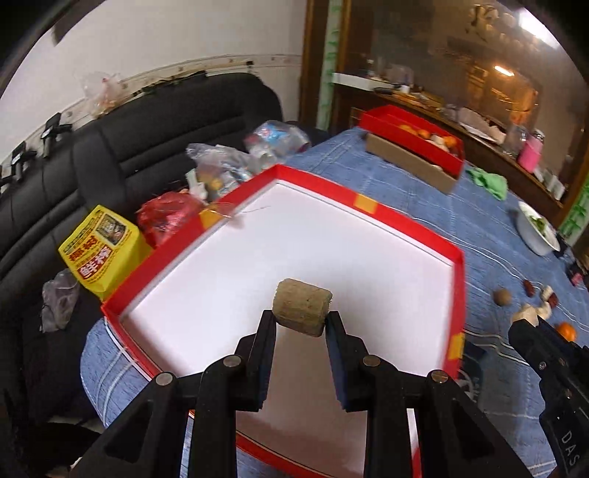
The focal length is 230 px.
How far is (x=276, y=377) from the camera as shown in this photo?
0.146 meters

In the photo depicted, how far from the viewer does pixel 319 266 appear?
213 mm

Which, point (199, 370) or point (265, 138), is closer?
point (199, 370)

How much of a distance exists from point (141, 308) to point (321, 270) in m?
0.169

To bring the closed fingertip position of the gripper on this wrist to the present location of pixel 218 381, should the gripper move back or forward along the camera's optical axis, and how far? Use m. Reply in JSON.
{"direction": "back", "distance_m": 0.064}

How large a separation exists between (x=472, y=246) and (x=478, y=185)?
12.51 inches

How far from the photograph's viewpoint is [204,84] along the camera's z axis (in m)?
0.740

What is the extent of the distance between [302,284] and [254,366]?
0.174 feet

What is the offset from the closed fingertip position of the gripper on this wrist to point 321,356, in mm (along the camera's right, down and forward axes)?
(19, 37, 29)

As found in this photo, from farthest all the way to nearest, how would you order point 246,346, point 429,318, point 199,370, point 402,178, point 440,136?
point 440,136 → point 402,178 → point 429,318 → point 199,370 → point 246,346

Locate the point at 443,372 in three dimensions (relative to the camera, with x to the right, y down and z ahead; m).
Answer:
(0.056, 0.042, 0.065)

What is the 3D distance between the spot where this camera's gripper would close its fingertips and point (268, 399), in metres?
0.064

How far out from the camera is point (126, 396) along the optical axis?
0.116m

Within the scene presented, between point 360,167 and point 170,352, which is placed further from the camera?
point 360,167

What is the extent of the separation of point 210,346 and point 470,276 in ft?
0.995

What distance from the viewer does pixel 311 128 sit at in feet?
3.564

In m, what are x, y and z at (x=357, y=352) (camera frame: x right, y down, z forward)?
(0.025, 0.038, 0.086)

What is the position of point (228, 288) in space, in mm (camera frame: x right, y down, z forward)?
(-58, 24, 188)

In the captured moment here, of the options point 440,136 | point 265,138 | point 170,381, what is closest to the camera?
point 170,381

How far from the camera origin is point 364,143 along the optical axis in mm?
448

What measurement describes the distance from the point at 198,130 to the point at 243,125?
0.238m

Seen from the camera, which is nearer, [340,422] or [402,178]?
[340,422]

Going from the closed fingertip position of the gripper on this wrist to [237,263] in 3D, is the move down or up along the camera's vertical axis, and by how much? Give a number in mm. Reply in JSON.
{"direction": "up", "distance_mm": 32}

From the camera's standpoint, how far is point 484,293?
0.700 ft

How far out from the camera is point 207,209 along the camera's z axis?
20.3 centimetres

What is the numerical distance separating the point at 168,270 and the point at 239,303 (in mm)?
76

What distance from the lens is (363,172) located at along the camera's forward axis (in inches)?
14.22
